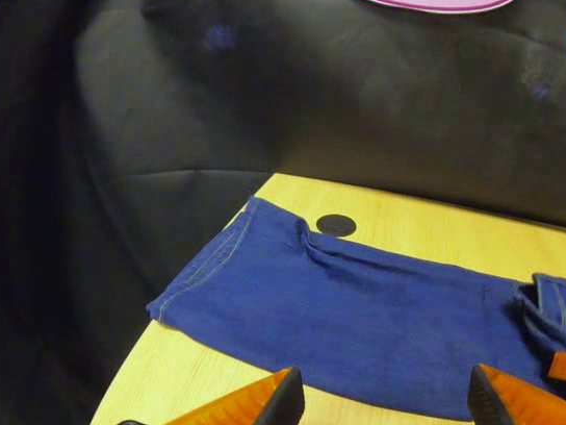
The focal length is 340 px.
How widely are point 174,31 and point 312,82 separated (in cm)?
23.5

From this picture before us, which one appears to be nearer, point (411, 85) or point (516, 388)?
point (516, 388)

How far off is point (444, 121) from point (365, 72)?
11.8 centimetres

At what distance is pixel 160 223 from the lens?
2.039ft

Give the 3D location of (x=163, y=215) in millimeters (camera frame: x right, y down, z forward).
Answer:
(-230, 1, 610)

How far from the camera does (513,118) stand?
1.034ft

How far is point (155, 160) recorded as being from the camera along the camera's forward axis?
0.553 metres

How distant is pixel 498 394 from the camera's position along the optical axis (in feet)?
0.272

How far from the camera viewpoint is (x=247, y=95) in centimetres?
42.8

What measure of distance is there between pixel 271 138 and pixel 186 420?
16.41 inches

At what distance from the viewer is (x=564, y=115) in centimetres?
28.0

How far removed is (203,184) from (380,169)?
0.942 ft

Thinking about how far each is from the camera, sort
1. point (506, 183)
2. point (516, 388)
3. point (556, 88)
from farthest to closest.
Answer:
point (506, 183) → point (556, 88) → point (516, 388)

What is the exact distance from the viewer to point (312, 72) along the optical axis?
380 mm

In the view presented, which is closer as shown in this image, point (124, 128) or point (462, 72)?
point (462, 72)

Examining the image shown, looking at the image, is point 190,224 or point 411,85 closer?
point 411,85

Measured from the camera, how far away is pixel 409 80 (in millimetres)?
343

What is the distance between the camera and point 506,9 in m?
0.244

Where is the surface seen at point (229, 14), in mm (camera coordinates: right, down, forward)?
(-96, -290, 364)

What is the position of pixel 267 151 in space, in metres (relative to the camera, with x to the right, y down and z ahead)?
(-0.025, -0.098, 0.475)

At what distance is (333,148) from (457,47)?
21.8cm

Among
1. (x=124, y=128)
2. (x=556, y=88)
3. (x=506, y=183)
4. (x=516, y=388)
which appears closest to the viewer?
(x=516, y=388)

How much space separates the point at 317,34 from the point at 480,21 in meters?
0.188
